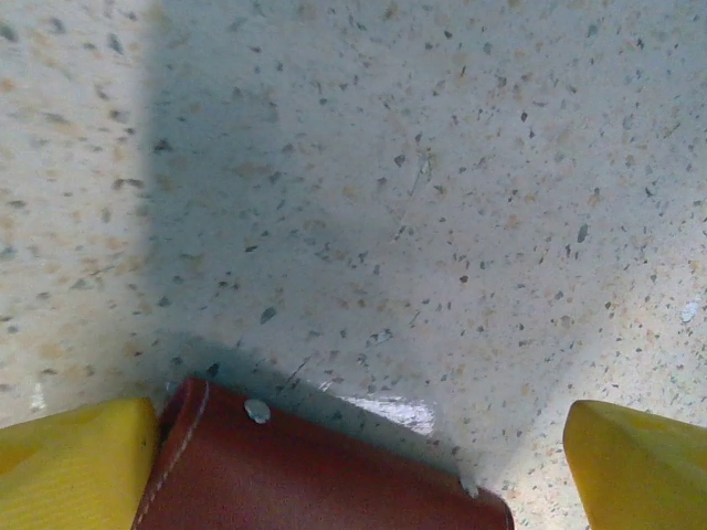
<question>How far does the camera sit from the surface at column 317, row 300? Round it.</question>
<answer>11cm.</answer>
<question>How far does the card holder located at column 309, row 479 lie from the point of view of this shot? Round it.</question>
<answer>10cm.</answer>
<question>From the surface at column 48, row 23, how far is the card holder located at column 309, row 479? Round it.</question>
<answer>11cm.</answer>
<question>Under 5cm from the camera, the surface at column 461, row 118? Return a boolean.</question>
<answer>False</answer>
<question>Which has more distance from the camera: the surface at column 48, row 23 or the surface at column 421, row 254?</question>
<answer>The surface at column 421, row 254.</answer>
<question>What's the range from the camera to the surface at column 494, row 236? Round it.</question>
<answer>12cm.</answer>
